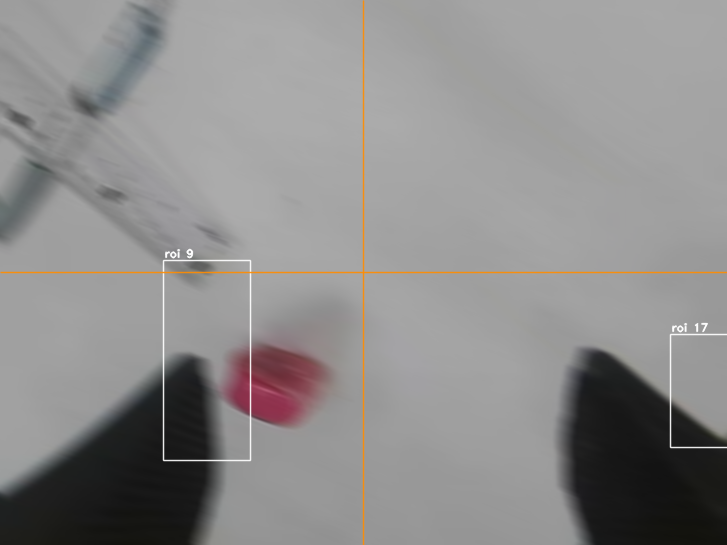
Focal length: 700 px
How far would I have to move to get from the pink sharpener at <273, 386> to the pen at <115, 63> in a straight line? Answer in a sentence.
As the crow flies, the pink sharpener at <273, 386> to the pen at <115, 63> is 15.6cm.
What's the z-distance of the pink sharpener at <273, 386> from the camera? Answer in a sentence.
In this image, the depth of the pink sharpener at <273, 386> is roughly 30.2cm.
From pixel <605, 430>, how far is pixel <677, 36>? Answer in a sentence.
The distance from pixel <605, 430> to pixel <677, 36> is 23.5cm.
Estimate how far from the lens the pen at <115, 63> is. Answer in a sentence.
The estimated depth of the pen at <115, 63> from the camera is 30.5cm.
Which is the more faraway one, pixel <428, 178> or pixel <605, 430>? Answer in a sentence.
Of pixel <428, 178> and pixel <605, 430>, the more distant from the viewpoint is pixel <428, 178>.
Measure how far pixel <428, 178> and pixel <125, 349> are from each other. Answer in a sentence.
The estimated distance from pixel <125, 349> to pixel <428, 178> is 16.8cm.
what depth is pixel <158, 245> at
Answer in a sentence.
The image puts pixel <158, 245> at a depth of 32.9cm.
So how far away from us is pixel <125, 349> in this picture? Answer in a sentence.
Pixel <125, 349> lies at roughly 34.6cm from the camera.
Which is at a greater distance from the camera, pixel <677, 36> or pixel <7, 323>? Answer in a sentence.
Of pixel <677, 36> and pixel <7, 323>, the one sitting further away is pixel <7, 323>.
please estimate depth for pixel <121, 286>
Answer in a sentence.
Pixel <121, 286> appears at a camera distance of 33.8cm.
